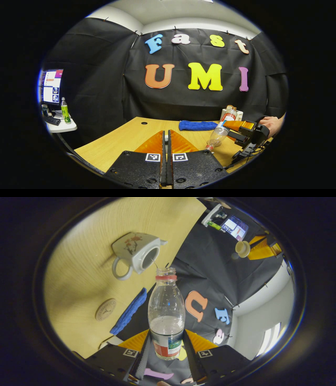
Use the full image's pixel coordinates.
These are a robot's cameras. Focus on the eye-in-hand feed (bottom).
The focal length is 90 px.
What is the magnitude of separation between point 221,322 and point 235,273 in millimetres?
828

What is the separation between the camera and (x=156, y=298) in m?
0.108

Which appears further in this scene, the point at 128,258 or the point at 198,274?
the point at 198,274

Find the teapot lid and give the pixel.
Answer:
[242,248]

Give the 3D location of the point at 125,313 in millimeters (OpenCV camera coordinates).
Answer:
(-214, 113, 374)

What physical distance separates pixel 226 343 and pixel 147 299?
145.2cm

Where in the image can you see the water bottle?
(166, 312)

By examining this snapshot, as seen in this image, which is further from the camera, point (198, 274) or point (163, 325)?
point (198, 274)

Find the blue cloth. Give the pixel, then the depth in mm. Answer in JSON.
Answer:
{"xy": [128, 312], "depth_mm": 381}

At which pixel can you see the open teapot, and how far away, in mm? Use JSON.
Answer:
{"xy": [136, 252], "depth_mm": 74}

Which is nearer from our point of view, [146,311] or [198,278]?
[146,311]

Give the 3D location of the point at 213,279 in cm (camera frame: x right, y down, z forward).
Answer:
(64.9, -23.1, 109.7)

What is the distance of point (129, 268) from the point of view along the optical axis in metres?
0.094

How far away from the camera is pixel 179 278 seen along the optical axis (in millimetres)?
924

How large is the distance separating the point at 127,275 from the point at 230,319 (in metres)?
1.713

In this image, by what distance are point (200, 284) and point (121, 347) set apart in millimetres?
1108

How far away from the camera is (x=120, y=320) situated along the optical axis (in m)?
0.352

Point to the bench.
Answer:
[86, 283]

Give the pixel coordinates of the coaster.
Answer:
(105, 313)

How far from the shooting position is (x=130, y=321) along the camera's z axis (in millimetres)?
570

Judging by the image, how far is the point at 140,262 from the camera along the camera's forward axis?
9.1cm

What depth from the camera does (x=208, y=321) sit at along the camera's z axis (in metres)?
0.885

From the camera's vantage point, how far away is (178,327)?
0.109 m
